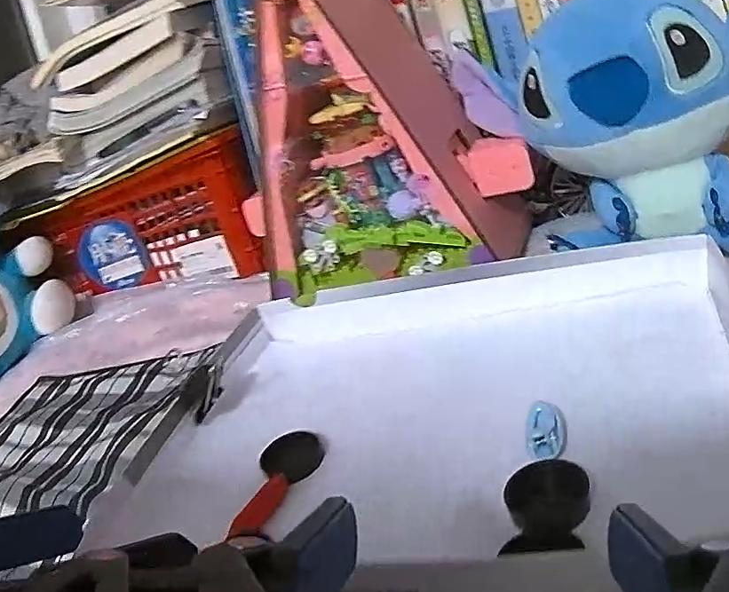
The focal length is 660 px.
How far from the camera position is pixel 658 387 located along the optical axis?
0.287m

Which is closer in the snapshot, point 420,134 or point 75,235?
point 420,134

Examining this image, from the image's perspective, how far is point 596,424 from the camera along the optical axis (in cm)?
27.9

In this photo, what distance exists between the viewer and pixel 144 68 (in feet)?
1.786

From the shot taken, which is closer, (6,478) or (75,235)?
(6,478)

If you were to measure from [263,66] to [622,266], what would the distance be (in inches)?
10.25

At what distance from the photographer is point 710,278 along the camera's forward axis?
33.5 cm

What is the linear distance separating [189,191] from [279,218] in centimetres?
16.5

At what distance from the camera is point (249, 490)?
1.051ft

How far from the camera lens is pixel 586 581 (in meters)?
0.187

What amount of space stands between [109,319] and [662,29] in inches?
21.39

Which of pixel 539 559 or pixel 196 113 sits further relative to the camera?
pixel 196 113

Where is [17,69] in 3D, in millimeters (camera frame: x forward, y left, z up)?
(798, 496, 318)

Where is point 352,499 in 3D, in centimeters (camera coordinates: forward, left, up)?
(29.3, 0.7, -9.2)

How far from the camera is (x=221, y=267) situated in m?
0.624

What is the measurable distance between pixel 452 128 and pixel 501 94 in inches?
1.66

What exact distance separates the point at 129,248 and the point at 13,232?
15.1cm

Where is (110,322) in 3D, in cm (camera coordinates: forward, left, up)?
(62.5, 25.4, -2.2)

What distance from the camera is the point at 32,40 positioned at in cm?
81.7

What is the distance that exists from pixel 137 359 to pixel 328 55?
288 mm

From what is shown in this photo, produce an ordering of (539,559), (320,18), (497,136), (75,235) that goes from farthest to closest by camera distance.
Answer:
(75,235) > (497,136) > (320,18) > (539,559)

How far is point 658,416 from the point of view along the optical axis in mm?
269

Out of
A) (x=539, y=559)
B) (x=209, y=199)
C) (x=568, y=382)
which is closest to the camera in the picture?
(x=539, y=559)
